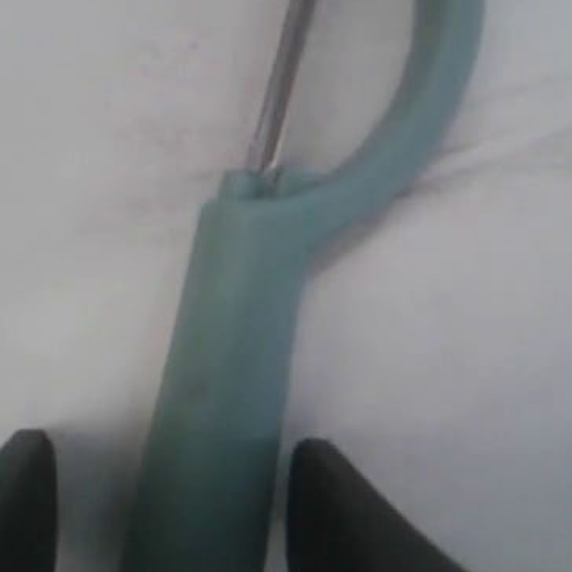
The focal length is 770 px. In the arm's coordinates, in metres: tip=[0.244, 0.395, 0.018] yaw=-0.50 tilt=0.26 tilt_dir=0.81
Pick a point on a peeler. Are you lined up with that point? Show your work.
Peeler: pixel (227, 344)
Going straight down, the gripper lands at: (184, 514)
Error right in the picture ~ 0.006 m
Error up in the picture ~ 0.026 m
Picture right, in the arm's axes = (cos(yaw), sin(yaw)) = (cos(-0.50), sin(-0.50)) = (0.878, -0.479)
Picture up, in the arm's axes = (-sin(yaw), cos(yaw)) = (0.479, 0.878)
Move = error right * picture right + error up * picture up = 0.006 * (0.878, -0.479) + 0.026 * (0.479, 0.878) = (0.018, 0.020) m
Target = tip + move = (0.244, 0.395) + (0.018, 0.020) = (0.262, 0.415) m
Length of the move = sqrt(0.018**2 + 0.020**2) = 0.027 m
Lined up (within 0.02 m)? 0.027 >= 0.02, so no
